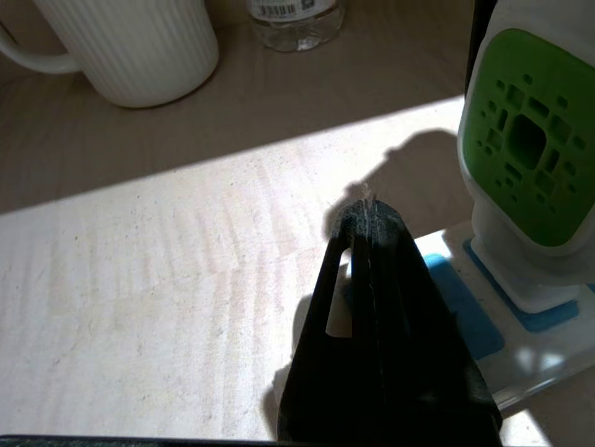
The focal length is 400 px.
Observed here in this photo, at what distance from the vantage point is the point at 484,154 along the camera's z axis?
94mm

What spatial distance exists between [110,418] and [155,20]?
0.724 ft

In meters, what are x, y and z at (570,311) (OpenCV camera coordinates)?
(0.086, 0.028, 0.119)

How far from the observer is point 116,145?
0.889 ft

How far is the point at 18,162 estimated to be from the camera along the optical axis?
0.279 metres

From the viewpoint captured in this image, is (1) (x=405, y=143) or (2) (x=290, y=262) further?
(1) (x=405, y=143)

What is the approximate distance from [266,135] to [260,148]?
0.038 ft

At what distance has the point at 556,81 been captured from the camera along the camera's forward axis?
68 millimetres

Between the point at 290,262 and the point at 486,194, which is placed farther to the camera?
the point at 290,262

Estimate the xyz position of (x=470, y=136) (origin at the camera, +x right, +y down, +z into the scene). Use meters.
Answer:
(0.043, -0.022, 0.098)

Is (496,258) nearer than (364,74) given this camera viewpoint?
Yes

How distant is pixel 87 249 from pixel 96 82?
0.419 ft

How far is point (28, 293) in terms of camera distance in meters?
0.212

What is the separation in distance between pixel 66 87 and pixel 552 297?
1.160ft

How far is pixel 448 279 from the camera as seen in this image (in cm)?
13.1

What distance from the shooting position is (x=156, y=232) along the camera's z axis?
0.220 m

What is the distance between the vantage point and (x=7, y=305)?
0.210 m

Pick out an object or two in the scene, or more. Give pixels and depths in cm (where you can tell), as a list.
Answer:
- white mug (127, 49): 26.0 cm
- power strip (555, 347): 11.6 cm
- water bottle (295, 18)
